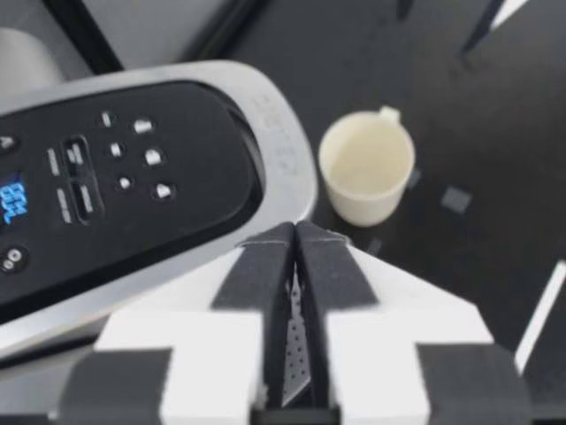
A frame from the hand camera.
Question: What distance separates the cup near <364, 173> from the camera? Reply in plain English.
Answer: From the lens, the cup near <364, 173> is about 53.0cm away.

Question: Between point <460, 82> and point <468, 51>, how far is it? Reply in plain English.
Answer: Point <460, 82> lies at a distance from point <468, 51> of about 3.8cm.

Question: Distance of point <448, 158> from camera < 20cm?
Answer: No.

